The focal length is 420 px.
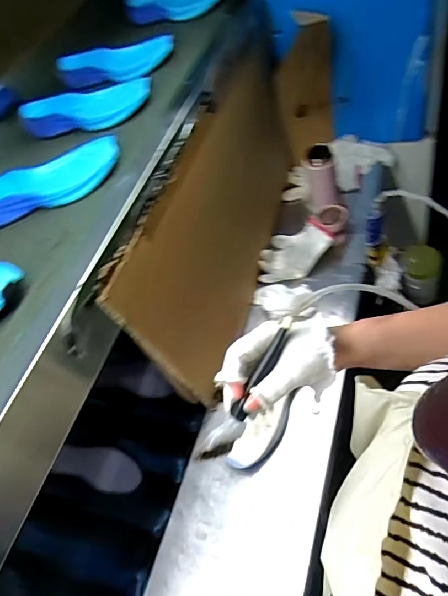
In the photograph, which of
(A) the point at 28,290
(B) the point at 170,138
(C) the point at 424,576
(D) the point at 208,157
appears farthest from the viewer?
(D) the point at 208,157

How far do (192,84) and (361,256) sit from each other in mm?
487

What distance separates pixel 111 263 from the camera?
51.6 centimetres

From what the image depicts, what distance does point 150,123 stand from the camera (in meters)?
0.657

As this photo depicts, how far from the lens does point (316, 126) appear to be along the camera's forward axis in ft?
3.640

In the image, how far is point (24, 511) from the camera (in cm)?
71.8

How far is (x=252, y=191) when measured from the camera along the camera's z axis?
1024mm

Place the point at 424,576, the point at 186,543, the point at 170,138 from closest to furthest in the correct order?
the point at 424,576
the point at 170,138
the point at 186,543

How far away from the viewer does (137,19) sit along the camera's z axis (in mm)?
936

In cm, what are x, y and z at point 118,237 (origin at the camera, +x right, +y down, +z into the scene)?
(-13.2, -7.7, 52.9)

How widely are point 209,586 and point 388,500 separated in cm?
49.6

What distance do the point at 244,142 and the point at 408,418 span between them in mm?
730

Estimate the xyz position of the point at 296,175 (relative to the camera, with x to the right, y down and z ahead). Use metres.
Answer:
(0.194, -0.331, 1.132)

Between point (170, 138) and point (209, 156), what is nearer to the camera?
point (170, 138)

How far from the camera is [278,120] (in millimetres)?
1018

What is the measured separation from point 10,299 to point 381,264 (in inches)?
29.15

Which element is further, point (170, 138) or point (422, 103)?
point (422, 103)

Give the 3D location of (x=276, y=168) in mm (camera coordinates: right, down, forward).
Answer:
(136, -335, 1081)

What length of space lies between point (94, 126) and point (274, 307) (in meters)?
0.474

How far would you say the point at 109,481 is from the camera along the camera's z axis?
817 millimetres

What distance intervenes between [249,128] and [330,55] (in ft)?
0.844

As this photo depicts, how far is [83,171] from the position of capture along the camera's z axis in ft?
1.952

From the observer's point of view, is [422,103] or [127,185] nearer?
[127,185]
